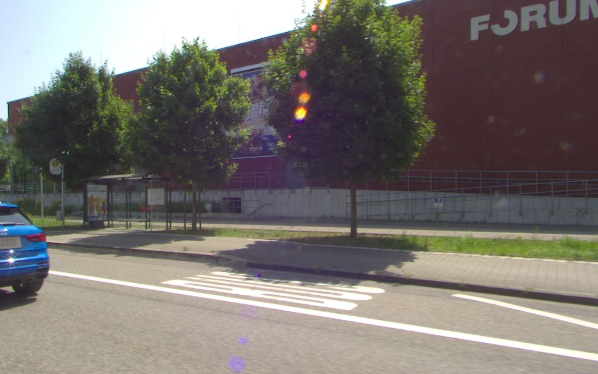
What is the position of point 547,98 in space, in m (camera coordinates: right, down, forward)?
(12.17, -4.18, 21.90)

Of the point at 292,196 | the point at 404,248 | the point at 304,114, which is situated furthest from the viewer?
the point at 292,196

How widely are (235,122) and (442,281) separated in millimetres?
12382

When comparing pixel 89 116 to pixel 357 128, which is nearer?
pixel 357 128

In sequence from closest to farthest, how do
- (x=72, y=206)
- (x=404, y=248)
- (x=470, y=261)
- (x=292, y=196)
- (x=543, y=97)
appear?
(x=470, y=261), (x=404, y=248), (x=543, y=97), (x=292, y=196), (x=72, y=206)

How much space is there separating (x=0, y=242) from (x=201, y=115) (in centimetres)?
1139

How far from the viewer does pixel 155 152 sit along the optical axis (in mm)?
16918

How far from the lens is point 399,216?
72.3 ft

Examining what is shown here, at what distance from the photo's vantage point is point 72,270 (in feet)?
31.0

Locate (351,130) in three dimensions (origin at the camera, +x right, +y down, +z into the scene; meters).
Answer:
(1.59, -1.66, 13.11)

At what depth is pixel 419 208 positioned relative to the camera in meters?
23.1

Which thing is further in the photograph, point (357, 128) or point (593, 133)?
point (593, 133)

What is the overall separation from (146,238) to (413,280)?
10.4 meters

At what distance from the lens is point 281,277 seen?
355 inches

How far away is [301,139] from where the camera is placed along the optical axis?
13.0 m

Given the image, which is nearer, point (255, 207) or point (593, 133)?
point (593, 133)

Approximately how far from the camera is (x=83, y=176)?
2057 cm

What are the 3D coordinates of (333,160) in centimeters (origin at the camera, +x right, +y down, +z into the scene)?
(102, -76, 1293)

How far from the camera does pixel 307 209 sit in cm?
2633

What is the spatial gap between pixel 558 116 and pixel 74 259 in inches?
871

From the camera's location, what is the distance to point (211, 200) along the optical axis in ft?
98.4

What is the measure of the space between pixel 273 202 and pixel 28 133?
46.9ft

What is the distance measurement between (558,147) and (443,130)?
214 inches
